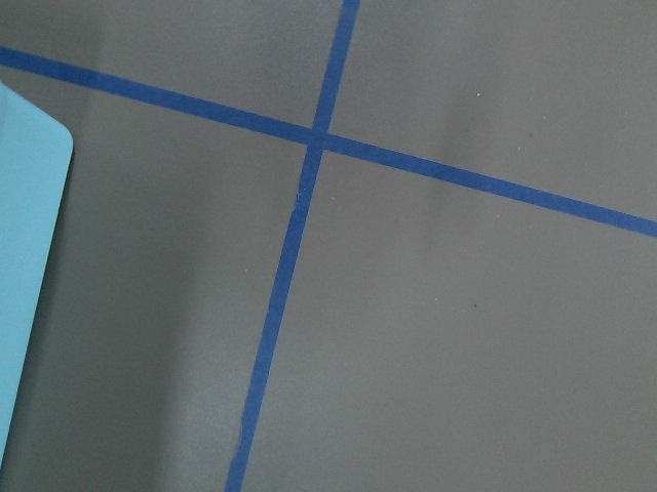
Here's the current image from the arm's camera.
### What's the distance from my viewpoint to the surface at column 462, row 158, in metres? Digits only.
0.31

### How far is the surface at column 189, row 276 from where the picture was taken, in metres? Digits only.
0.29

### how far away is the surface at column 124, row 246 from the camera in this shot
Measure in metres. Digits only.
0.28

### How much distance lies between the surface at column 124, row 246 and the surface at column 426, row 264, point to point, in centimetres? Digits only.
19

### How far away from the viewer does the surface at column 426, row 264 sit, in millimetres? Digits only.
310

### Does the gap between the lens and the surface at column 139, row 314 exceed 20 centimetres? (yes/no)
yes

